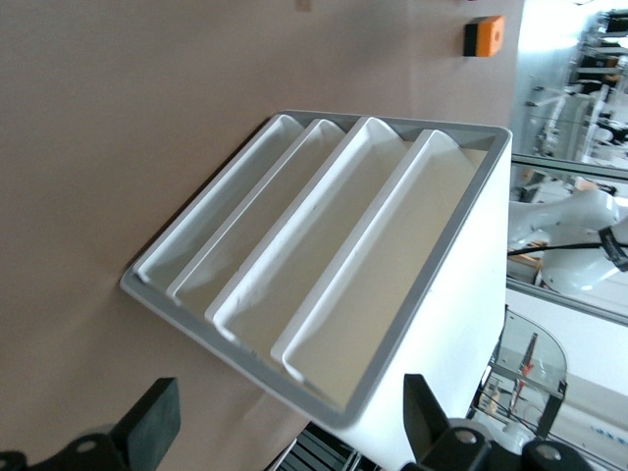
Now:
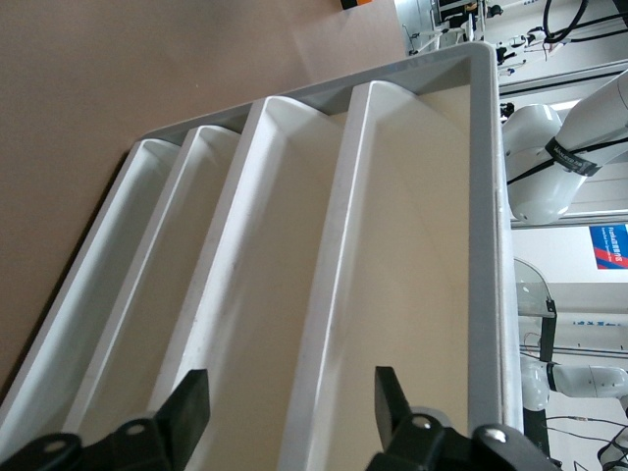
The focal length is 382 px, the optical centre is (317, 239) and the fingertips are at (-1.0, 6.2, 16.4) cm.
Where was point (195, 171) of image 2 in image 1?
[308, 146]
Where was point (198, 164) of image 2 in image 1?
[311, 142]
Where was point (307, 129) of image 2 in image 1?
[387, 144]
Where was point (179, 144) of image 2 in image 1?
[304, 126]
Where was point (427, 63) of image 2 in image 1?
[472, 130]
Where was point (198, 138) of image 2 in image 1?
[318, 127]
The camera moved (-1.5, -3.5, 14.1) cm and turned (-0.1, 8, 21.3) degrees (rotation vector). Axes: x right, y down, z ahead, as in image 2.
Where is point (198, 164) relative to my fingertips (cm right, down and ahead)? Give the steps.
Match in image 1: (311, 142)
Lens distortion: small, but the point shifts too little to triangulate reliably
Estimated depth ≈ 28.0 cm
Right of the camera = (x − centre x) × depth ÷ focal length = (198 − 317) × 28.0 ÷ 382 = -8.7 cm
Down from the camera = (y − centre y) × depth ÷ focal length = (164 − 239) × 28.0 ÷ 382 = -5.5 cm
Offset = (right, down, depth) − fingertips = (-8.7, -5.5, 28.0) − (-1.0, 6.2, 16.4) = (-7.7, -11.7, 11.6) cm
Between the fingers? no
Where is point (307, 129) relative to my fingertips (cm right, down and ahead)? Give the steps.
Match in image 1: (387, 144)
Lens distortion: small, but the point shifts too little to triangulate reliably
Estimated depth ≈ 25.2 cm
Right of the camera = (x − centre x) × depth ÷ focal length = (307 − 317) × 25.2 ÷ 382 = -0.7 cm
Down from the camera = (y − centre y) × depth ÷ focal length = (129 − 239) × 25.2 ÷ 382 = -7.3 cm
Offset = (right, down, depth) − fingertips = (-0.7, -7.3, 25.2) − (-1.0, 6.2, 16.4) = (0.3, -13.5, 8.8) cm
Between the fingers? no
